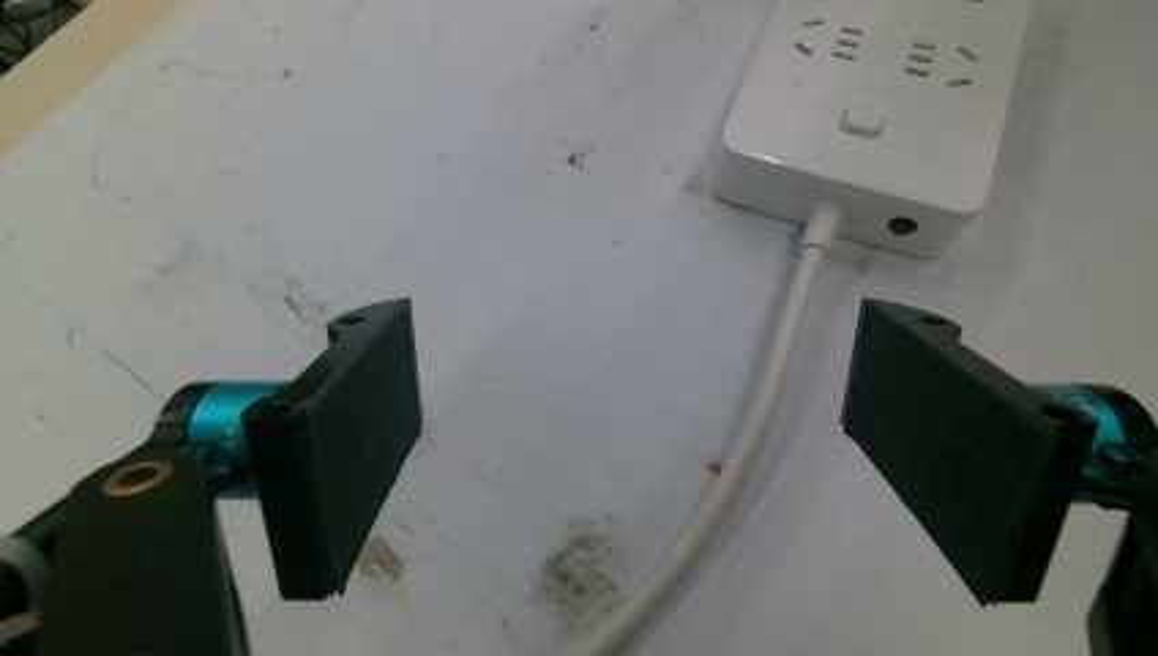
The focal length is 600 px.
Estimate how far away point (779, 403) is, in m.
0.194
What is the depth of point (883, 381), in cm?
9.9
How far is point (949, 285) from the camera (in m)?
0.204
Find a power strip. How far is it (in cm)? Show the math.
Position in the image: (867, 121)
Endpoints: (747, 78), (1000, 135)
Apparent size = sqrt((1000 - 747)**2 + (135 - 78)**2) = 259 px
Real size ~ 8.5 cm
Depth = focal length * real size / apparent size = 600 * 8.5 / 259 = 19.7 cm
